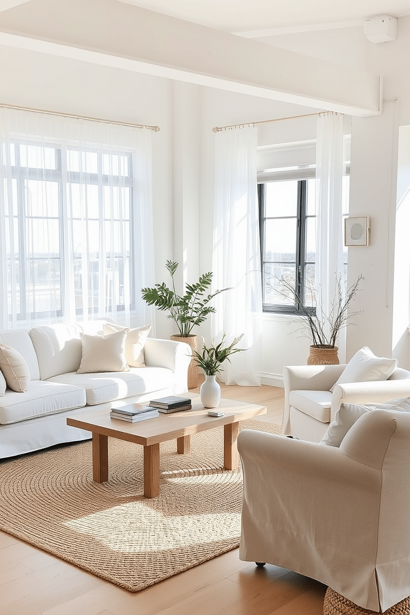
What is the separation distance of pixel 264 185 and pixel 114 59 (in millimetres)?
3503

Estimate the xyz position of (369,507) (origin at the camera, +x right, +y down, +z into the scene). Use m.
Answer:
(0.63, 0.76, 2.72)

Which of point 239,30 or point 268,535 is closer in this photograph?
point 268,535

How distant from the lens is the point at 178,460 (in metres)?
4.86

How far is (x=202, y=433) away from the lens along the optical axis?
558 cm

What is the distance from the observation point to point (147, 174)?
7.36 meters

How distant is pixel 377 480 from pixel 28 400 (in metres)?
2.88

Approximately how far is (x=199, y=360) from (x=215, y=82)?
6.27 ft

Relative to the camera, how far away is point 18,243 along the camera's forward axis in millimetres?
6320

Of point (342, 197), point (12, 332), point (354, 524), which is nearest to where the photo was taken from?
point (354, 524)

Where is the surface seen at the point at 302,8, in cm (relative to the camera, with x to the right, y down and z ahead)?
(79, -243, 576)

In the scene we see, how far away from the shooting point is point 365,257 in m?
6.38

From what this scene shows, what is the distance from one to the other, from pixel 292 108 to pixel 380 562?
17.0ft

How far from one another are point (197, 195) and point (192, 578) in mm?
5285

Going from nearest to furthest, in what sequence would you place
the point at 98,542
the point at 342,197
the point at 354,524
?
the point at 354,524
the point at 98,542
the point at 342,197

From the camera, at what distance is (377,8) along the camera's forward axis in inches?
229

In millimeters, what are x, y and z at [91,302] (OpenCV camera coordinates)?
(-1116, -53, 6928)

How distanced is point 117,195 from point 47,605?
4.83 m

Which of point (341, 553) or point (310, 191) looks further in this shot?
point (310, 191)

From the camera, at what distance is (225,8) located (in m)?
5.66

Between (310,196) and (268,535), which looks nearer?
(268,535)

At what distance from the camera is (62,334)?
5.87 m

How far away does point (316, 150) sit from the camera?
6.81 m
